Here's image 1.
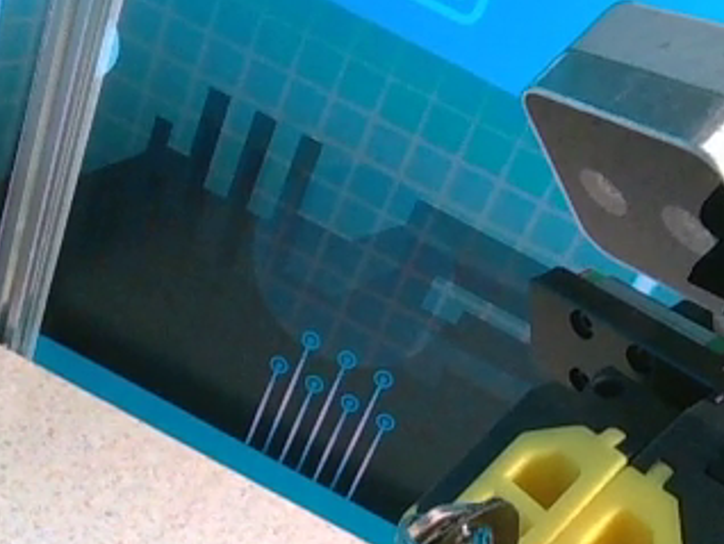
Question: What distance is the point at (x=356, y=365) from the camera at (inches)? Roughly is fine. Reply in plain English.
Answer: Its depth is about 31 inches.

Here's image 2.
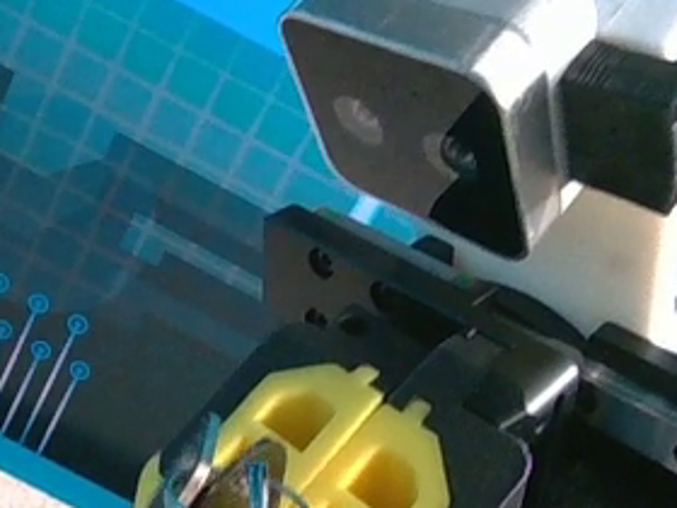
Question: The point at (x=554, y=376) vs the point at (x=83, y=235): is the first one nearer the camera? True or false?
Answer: True.

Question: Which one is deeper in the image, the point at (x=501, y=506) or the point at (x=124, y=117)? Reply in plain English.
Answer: The farther one is the point at (x=124, y=117).

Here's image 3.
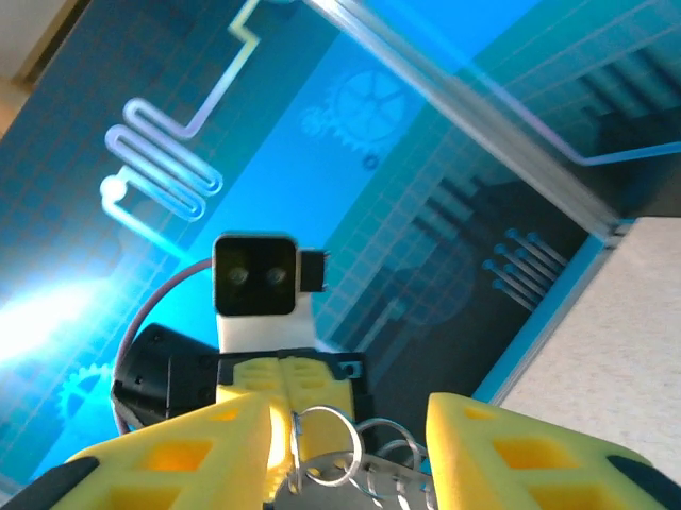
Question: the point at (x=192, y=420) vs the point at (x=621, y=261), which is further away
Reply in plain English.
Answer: The point at (x=621, y=261) sits farther back.

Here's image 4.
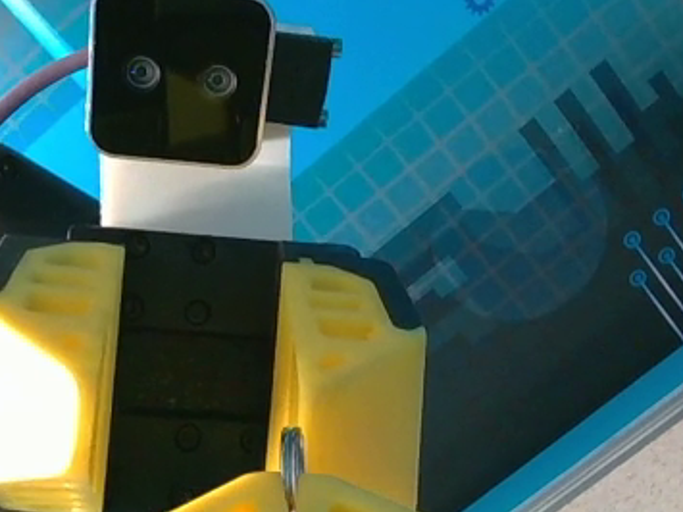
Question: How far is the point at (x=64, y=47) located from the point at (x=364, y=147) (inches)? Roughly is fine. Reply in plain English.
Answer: About 12 inches, straight-line.

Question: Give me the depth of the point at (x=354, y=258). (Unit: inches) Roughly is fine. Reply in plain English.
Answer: It's 7 inches away.

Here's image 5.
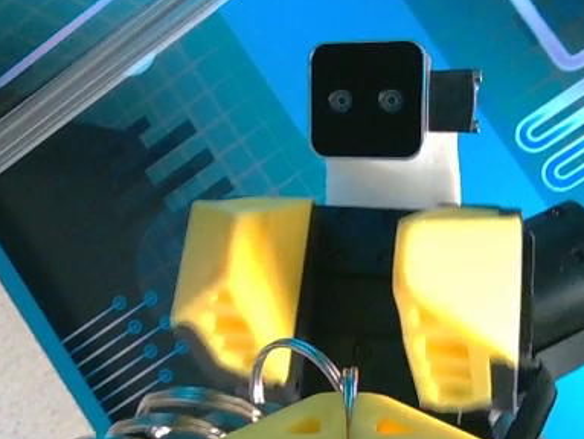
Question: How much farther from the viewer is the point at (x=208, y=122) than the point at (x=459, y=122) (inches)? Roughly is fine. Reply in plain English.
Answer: The point at (x=208, y=122) is 21 inches farther back.

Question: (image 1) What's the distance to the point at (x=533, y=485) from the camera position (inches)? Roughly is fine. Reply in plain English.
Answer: About 6 inches from the camera.

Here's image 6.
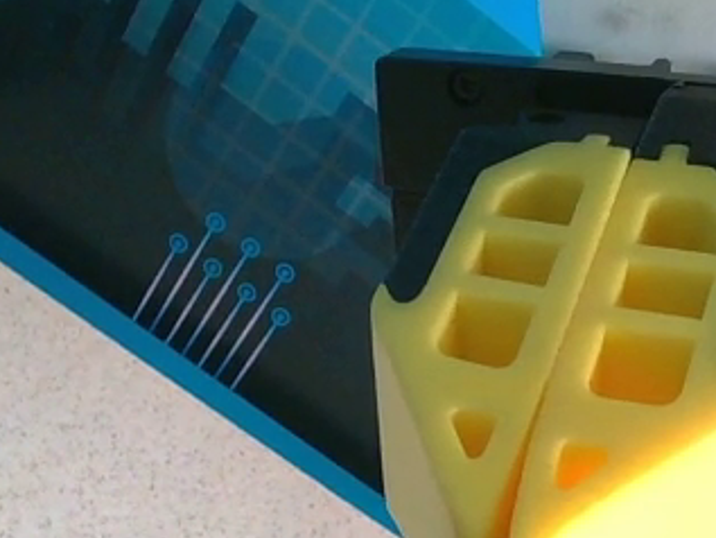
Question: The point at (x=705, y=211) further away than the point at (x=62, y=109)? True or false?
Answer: False.

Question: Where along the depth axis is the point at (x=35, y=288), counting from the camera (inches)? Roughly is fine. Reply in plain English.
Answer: Depth: 32 inches.

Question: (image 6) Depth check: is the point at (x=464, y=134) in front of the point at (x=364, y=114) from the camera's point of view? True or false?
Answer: True.

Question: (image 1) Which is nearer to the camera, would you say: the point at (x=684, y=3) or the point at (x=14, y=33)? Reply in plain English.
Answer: The point at (x=684, y=3), by the look of it.

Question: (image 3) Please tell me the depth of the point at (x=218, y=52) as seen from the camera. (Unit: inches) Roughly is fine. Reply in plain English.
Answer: It's about 27 inches away.

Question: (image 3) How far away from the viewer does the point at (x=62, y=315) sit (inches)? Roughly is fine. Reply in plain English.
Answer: It's about 28 inches away.

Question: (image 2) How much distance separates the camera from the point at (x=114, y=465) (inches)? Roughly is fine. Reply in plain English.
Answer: It's roughly 32 inches from the lens.

